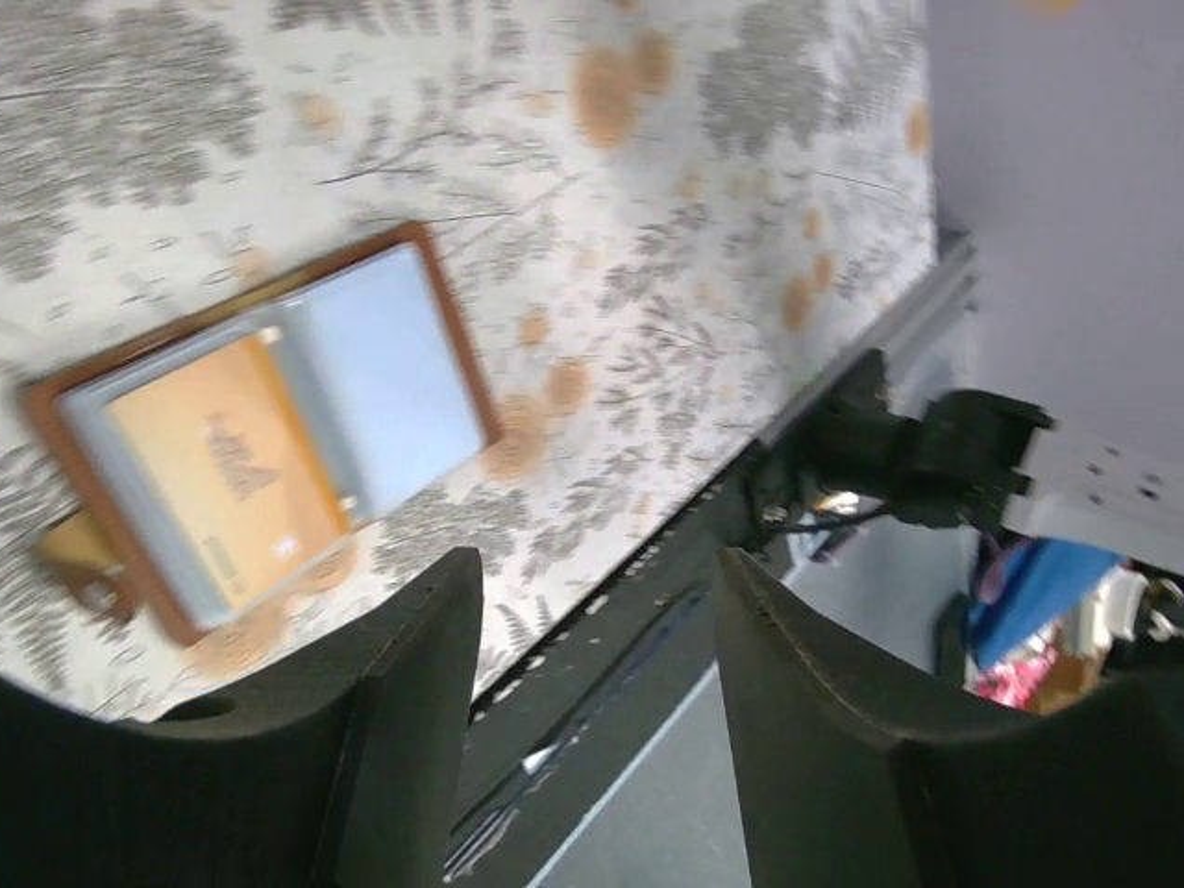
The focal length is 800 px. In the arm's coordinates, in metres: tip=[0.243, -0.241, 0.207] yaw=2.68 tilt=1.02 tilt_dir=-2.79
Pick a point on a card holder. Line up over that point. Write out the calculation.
Card holder: at (259, 435)
Where the gripper would land: (209, 436)
Offset right in the image ≈ 0.017 m
Offset up in the image ≈ -0.002 m
Image right, in the arm's axes = (cos(yaw), sin(yaw)) = (cos(2.68), sin(2.68)) = (-0.895, 0.445)
Image up, in the arm's axes = (-sin(yaw), cos(yaw)) = (-0.445, -0.895)
Move = offset right × image right + offset up × image up = 0.017 × (-0.895, 0.445) + (-0.002) × (-0.445, -0.895) = (-0.014, 0.009) m
Goal = tip + move = (0.243, -0.241) + (-0.014, 0.009) = (0.229, -0.232) m
Length of the move = √((-0.014)² + 0.009²) = 0.017 m
Lined up already (within 0.02 m)? 0.017 < 0.02, so yes
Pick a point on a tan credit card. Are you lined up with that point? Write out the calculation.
Tan credit card: at (219, 474)
Where the gripper would land: (209, 436)
Offset right in the image ≈ 0.001 m
Offset up in the image ≈ -0.014 m
Image right, in the arm's axes = (cos(yaw), sin(yaw)) = (cos(2.68), sin(2.68)) = (-0.895, 0.445)
Image up, in the arm's axes = (-sin(yaw), cos(yaw)) = (-0.445, -0.895)
Move = offset right × image right + offset up × image up = 0.001 × (-0.895, 0.445) + (-0.014) × (-0.445, -0.895) = (0.005, 0.013) m
Goal = tip + move = (0.243, -0.241) + (0.005, 0.013) = (0.248, -0.228) m
Length of the move = √(0.005² + 0.013²) = 0.014 m
Lined up (within 0.02 m)? 0.014 < 0.02, so yes
